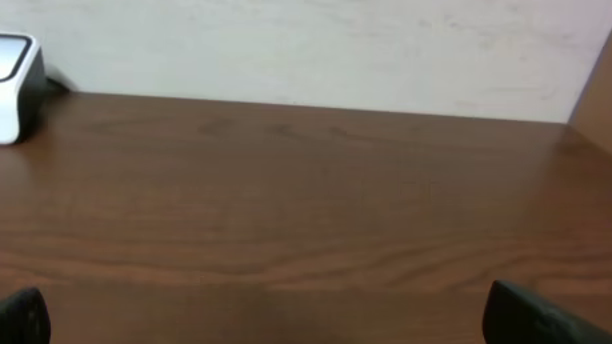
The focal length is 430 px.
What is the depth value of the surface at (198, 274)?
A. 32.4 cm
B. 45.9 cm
A
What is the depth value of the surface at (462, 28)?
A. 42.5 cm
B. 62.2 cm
B
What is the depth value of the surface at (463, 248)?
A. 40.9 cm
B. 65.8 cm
A
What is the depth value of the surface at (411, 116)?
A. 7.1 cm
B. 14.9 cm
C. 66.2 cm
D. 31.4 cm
C
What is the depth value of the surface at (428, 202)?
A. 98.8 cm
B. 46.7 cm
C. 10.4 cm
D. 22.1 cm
B
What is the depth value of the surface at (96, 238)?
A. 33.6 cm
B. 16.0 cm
A
